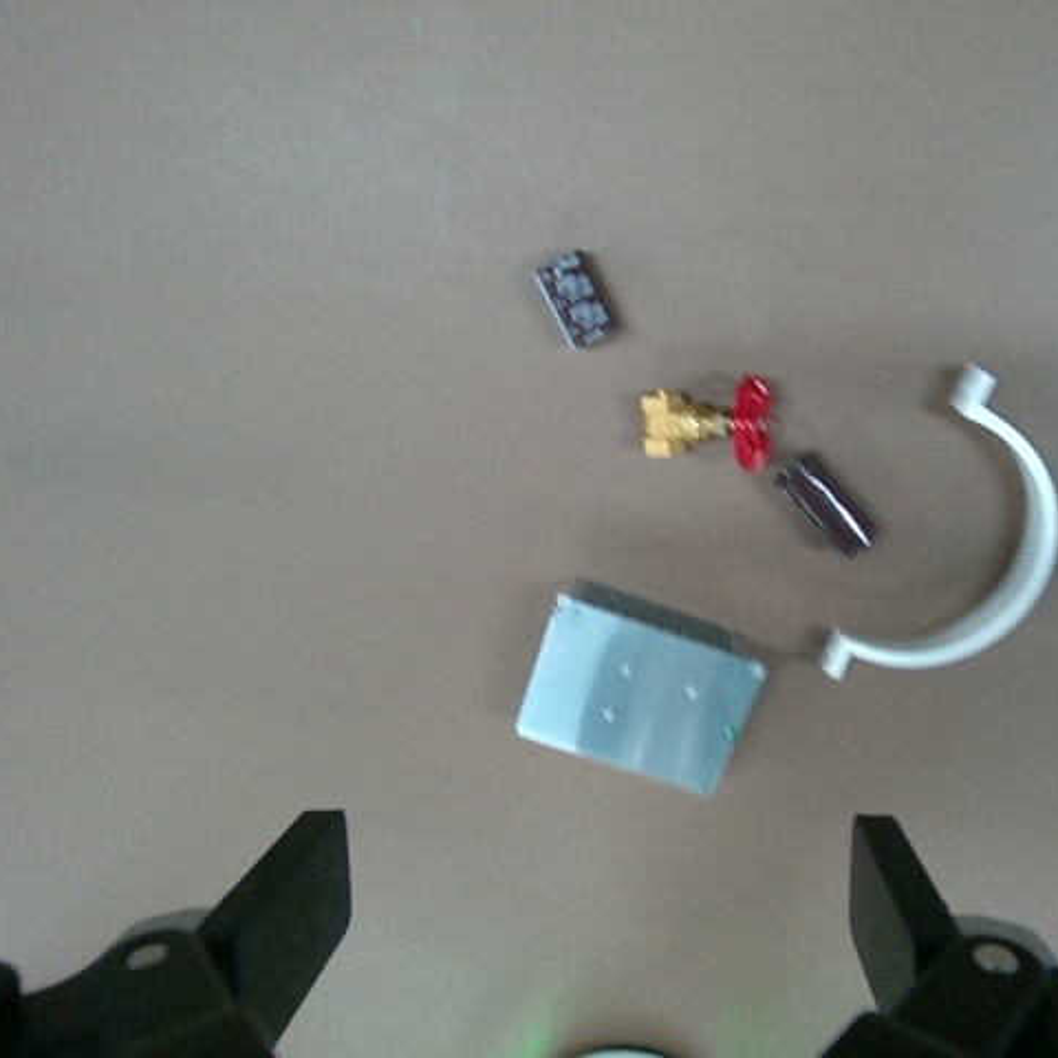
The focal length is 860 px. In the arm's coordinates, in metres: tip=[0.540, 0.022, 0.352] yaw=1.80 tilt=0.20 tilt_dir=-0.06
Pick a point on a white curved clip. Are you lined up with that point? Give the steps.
White curved clip: at (1021, 589)
Going straight down, the gripper lands at: (669, 473)
Offset right in the picture ≈ 0.206 m
Offset up in the picture ≈ -0.067 m
Picture right, in the arm's axes = (cos(yaw), sin(yaw)) = (cos(1.80), sin(1.80)) = (-0.227, 0.974)
Picture up, in the arm's axes = (-sin(yaw), cos(yaw)) = (-0.974, -0.227)
Move = offset right × picture right + offset up × picture up = 0.206 × (-0.227, 0.974) + (-0.067) × (-0.974, -0.227) = (0.018, 0.216) m
New position = tip + move = (0.540, 0.022) + (0.018, 0.216) = (0.558, 0.238) m
Length of the move = √(0.018² + 0.216²) = 0.217 m
Lined up (within 0.02 m)? 0.217 ≥ 0.02, so no
